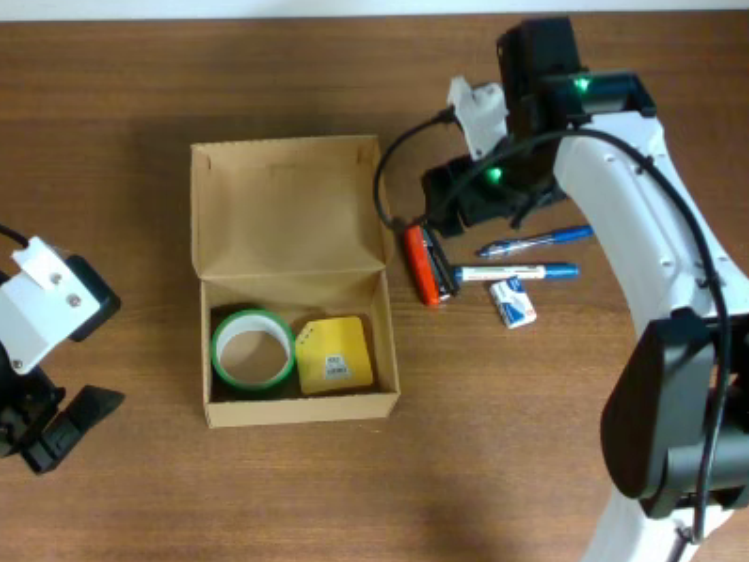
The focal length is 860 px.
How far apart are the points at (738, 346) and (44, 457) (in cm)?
43.8
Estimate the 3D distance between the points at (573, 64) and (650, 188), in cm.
17.5
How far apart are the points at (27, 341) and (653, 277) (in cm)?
39.7
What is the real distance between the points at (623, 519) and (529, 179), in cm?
28.5
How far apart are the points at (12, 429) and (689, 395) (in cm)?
40.7
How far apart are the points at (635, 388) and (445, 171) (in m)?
0.339
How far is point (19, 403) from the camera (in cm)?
54.7
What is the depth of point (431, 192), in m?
0.804
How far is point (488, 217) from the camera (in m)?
0.786
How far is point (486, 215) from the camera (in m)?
0.786
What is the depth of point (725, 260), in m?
0.516
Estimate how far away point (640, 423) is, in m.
0.506
